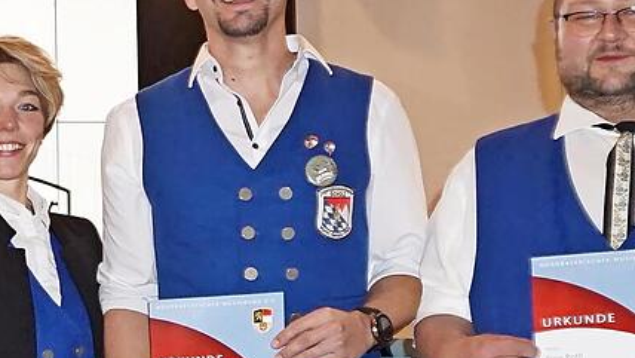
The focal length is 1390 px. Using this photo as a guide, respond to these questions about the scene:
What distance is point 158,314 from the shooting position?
8.83 ft

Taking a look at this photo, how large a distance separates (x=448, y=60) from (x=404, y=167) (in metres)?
4.00

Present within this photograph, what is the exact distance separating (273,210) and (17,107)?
62cm

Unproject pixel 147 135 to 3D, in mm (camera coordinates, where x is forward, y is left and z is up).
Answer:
(2977, 364, 92)

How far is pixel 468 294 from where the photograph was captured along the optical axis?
9.22 feet

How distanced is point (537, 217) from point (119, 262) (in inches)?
34.9

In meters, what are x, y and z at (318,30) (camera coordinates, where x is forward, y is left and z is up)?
(6.76, 0.00, 0.72)

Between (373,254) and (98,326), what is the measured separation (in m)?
0.61

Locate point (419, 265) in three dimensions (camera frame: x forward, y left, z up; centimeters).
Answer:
(296, -22, -18)

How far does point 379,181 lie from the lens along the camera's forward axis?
9.72 feet

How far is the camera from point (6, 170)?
118 inches

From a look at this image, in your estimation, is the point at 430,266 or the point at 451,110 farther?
the point at 451,110

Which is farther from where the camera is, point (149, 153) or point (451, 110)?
point (451, 110)

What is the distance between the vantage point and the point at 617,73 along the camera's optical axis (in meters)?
2.76

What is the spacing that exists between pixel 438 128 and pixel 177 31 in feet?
6.16

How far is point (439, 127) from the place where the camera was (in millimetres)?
6889

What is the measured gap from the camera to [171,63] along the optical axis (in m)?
5.44

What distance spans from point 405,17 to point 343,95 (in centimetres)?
392

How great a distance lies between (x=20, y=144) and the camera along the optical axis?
3.01 m

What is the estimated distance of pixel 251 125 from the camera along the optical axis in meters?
2.96
